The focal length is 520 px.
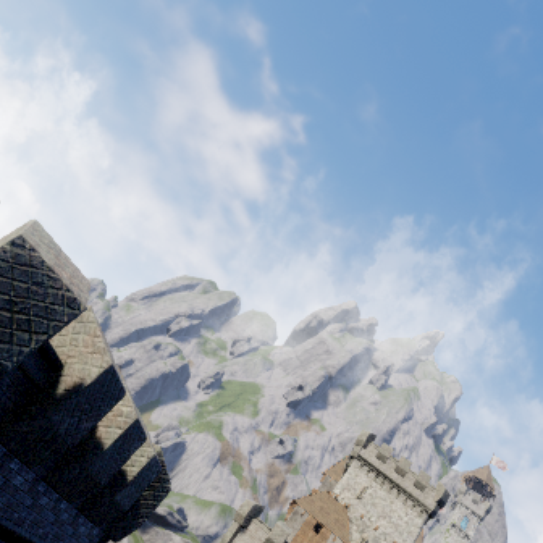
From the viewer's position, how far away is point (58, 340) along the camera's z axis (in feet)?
31.8

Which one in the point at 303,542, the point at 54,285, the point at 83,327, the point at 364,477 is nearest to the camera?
the point at 54,285

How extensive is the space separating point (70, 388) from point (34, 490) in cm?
305

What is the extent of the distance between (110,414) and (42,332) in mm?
4517

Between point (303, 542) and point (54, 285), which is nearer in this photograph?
point (54, 285)

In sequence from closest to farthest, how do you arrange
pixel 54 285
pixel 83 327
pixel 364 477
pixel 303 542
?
pixel 54 285 → pixel 83 327 → pixel 303 542 → pixel 364 477

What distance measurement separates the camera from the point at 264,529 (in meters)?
45.9

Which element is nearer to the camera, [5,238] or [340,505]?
[5,238]

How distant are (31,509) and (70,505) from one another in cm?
142

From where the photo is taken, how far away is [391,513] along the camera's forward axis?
57.9 metres

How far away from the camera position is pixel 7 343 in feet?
24.2

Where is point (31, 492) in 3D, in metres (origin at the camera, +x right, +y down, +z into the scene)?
(-4.23, 3.98, 10.97)

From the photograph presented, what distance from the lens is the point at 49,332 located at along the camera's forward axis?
7.65m

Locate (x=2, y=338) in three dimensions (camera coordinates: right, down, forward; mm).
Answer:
(-3274, 778, 7360)

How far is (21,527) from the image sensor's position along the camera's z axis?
1149cm

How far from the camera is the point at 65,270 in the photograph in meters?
8.19

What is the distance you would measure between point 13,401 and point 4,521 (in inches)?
125

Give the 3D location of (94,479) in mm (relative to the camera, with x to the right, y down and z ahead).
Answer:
(-3340, 4066, 11648)

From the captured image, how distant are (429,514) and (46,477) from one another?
56269 millimetres

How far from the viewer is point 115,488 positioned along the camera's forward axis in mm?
13239

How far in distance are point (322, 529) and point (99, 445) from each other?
50234 mm

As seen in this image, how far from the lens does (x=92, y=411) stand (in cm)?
986

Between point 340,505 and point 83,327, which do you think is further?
point 340,505
